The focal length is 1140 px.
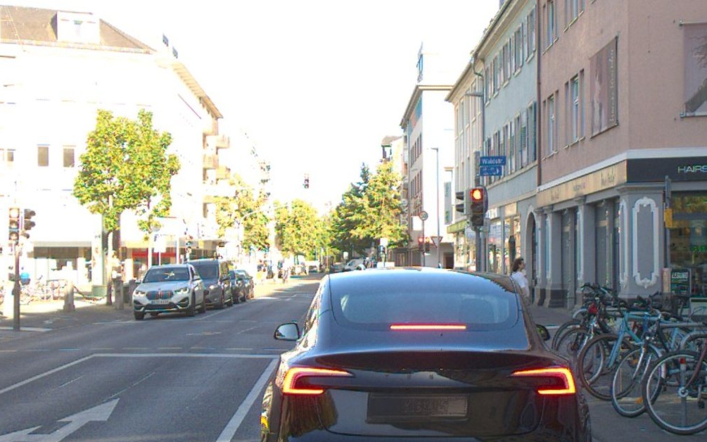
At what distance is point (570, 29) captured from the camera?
113 feet

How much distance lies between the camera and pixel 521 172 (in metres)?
43.8

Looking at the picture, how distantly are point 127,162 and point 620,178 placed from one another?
23.3 m

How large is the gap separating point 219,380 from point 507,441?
31.6 feet

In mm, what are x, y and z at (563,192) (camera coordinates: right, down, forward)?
(6521, -834, 35140)

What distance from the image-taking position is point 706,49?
87.7 ft

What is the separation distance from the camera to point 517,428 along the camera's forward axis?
5669mm

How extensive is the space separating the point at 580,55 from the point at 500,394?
2840 centimetres

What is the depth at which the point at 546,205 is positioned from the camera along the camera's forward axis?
3750 cm

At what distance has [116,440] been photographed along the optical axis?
386 inches

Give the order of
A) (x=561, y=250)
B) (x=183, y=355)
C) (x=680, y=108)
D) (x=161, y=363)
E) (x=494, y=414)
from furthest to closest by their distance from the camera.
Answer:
(x=561, y=250) > (x=680, y=108) > (x=183, y=355) > (x=161, y=363) > (x=494, y=414)

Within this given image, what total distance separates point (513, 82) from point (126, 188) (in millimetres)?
15969

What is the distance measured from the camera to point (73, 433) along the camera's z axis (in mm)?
10147

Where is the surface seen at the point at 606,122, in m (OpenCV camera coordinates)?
(6.63, -2.47, 29.70)

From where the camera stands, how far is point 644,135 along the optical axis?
27212 millimetres

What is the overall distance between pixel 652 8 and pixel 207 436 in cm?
2033

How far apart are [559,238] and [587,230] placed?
4.96m

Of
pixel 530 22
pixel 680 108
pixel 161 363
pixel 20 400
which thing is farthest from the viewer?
pixel 530 22

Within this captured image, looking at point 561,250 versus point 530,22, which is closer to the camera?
point 561,250

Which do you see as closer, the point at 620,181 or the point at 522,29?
the point at 620,181

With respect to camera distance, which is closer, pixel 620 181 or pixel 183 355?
pixel 183 355

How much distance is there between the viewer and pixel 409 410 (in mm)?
5677

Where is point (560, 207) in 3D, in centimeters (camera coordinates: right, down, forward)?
(662, -40, 3620)
